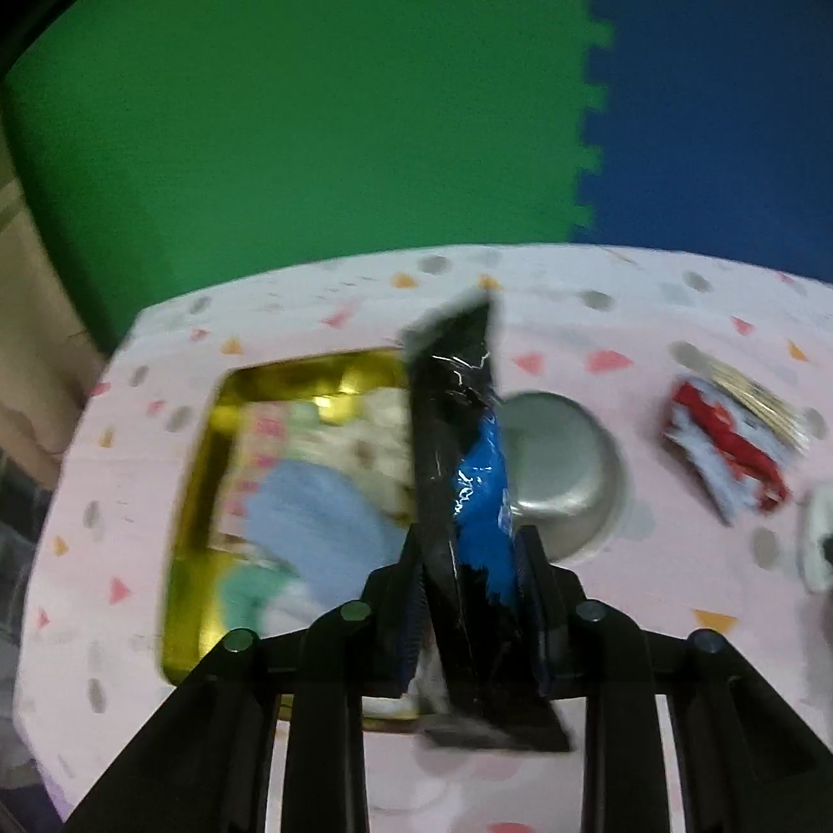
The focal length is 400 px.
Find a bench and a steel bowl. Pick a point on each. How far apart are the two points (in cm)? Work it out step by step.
Bench: pixel (669, 307), depth ≈ 34.6 cm
Steel bowl: pixel (556, 462), depth ≈ 22.2 cm
Offset in the image plane ≈ 20.5 cm
Depth offset = 34.6 - 22.2 = 12.4 cm
Distance = sqrt(offset in the image plane^2 + depth offset^2) = sqrt(20.5^2 + 12.4^2) = 24.0 cm
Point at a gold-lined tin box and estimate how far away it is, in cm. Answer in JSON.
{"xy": [195, 462], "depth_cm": 22.6}
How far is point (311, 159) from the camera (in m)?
0.315
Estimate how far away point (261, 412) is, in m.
0.258
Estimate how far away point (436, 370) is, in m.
0.127
